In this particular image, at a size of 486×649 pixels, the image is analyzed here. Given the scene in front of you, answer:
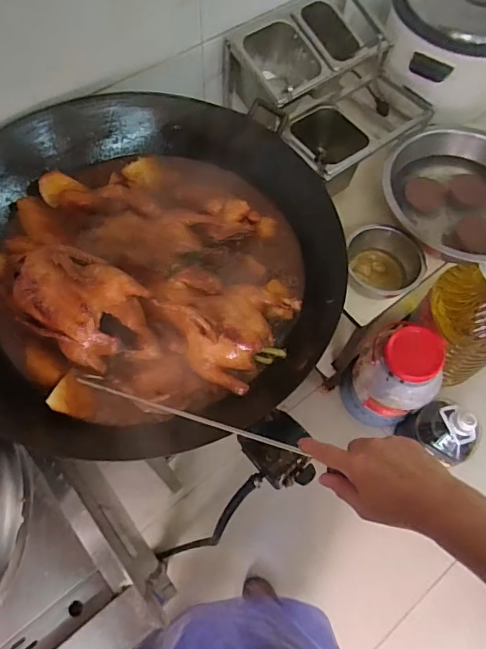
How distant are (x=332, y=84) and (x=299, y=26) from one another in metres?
0.195

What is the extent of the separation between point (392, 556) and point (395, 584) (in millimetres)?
75

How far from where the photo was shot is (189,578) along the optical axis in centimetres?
125.8

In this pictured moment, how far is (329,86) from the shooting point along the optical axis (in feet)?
3.988

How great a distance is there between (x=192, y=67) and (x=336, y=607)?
4.775ft

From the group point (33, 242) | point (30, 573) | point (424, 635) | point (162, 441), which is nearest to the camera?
point (162, 441)

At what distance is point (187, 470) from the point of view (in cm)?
136.0

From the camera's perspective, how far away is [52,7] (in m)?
0.794

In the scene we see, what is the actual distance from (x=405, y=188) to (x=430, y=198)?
0.225 ft

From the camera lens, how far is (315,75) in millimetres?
1074

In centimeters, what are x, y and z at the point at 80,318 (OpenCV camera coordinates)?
(-23.0, -0.9, 65.0)

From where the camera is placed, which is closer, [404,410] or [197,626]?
[197,626]

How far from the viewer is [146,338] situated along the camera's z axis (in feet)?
2.193

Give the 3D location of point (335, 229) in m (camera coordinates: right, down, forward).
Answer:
(0.154, -0.158, 0.764)

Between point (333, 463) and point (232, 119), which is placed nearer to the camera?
point (333, 463)

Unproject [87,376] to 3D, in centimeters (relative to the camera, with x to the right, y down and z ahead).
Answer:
(-22.3, 7.4, 65.9)

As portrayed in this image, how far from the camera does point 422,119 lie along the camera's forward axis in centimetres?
112.0

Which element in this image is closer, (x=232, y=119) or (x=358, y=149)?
(x=232, y=119)

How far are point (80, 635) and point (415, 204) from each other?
1.125 meters

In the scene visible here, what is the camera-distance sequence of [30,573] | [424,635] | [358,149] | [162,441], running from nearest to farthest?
[162,441] → [30,573] → [358,149] → [424,635]

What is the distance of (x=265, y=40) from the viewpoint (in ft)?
3.647

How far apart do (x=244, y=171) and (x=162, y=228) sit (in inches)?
7.59

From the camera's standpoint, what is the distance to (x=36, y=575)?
26.41 inches
